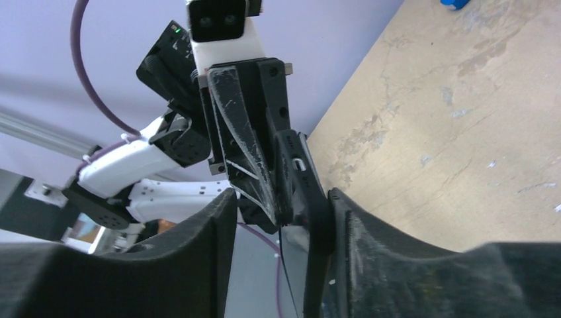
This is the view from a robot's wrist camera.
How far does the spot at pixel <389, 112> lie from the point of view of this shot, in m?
0.475

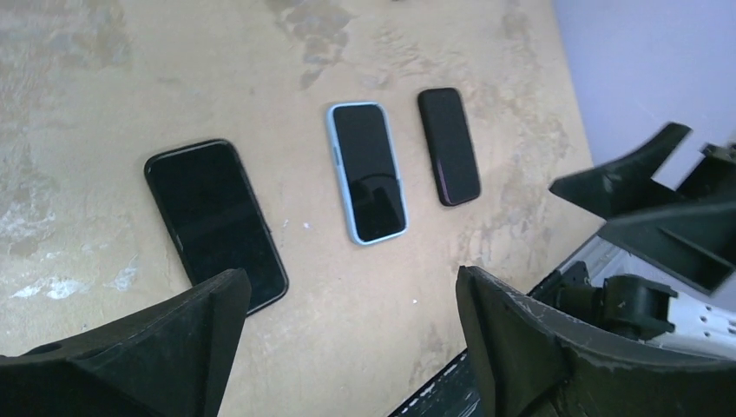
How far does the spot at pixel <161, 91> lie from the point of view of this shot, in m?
0.304

